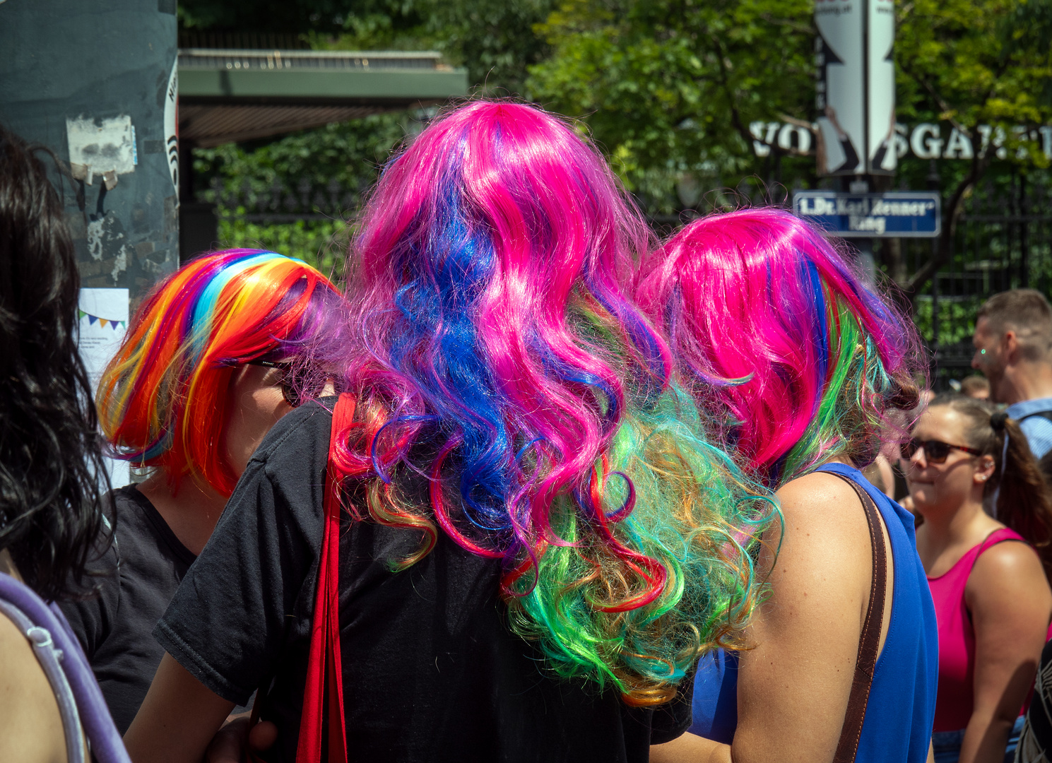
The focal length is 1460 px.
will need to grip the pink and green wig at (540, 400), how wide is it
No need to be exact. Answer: approx. 1ft
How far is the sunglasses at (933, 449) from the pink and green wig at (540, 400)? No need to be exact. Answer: approx. 5ft
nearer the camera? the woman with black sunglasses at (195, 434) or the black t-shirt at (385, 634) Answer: the black t-shirt
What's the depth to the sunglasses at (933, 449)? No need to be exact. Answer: approx. 8ft
